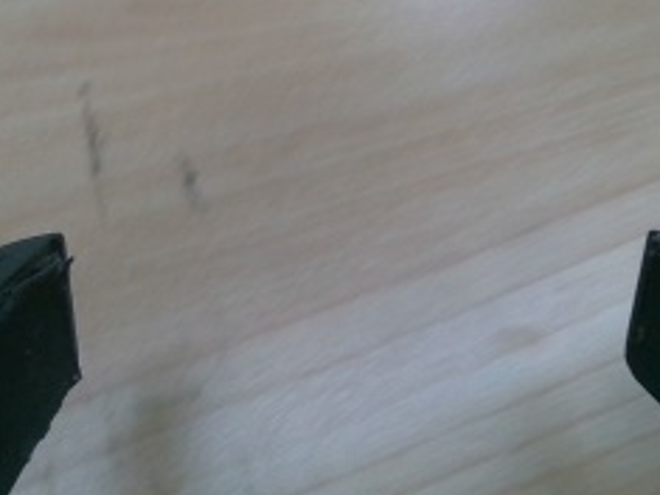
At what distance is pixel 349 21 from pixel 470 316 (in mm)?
88

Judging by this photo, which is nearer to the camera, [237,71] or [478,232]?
[478,232]

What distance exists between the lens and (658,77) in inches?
6.14

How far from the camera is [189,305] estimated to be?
0.13 m

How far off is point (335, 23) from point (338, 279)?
7.7 centimetres

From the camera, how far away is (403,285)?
0.13 metres

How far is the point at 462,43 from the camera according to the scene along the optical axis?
0.530 feet

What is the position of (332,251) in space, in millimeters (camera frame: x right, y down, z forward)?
(0, 1, 134)

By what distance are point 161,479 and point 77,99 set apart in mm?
98

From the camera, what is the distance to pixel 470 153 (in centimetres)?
14.5

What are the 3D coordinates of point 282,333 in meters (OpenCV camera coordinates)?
(-0.010, 0.017, 0.125)

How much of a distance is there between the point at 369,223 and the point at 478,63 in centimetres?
5.6

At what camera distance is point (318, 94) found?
154 millimetres

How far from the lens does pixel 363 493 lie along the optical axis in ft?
0.37

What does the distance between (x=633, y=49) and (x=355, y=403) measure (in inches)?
4.59

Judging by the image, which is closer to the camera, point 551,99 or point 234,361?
point 234,361

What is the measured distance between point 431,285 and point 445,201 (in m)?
0.02

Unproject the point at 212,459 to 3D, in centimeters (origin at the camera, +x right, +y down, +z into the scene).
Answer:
(-2.2, 3.9, 11.4)

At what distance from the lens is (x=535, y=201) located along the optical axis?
0.14m

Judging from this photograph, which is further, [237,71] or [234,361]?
[237,71]

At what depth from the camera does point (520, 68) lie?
158 mm
